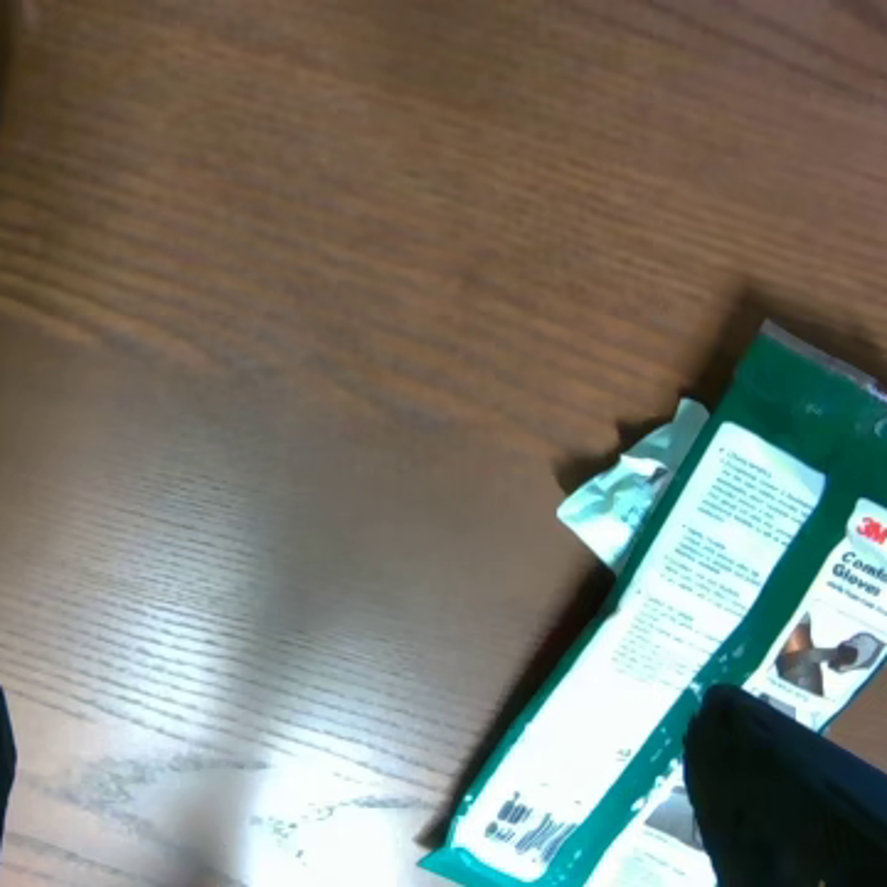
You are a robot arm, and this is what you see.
Operator: What's the fingertip-to-target distance if the target is the packet located at column 834, row 501 (millimetres)?
Robot: 322 millimeters
